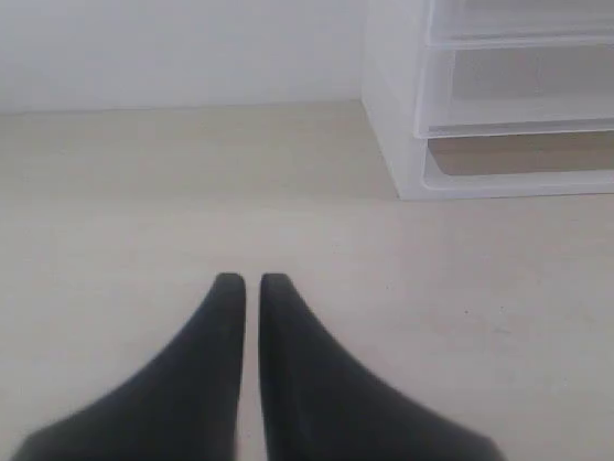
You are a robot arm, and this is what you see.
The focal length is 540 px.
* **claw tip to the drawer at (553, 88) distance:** 42.8 cm.
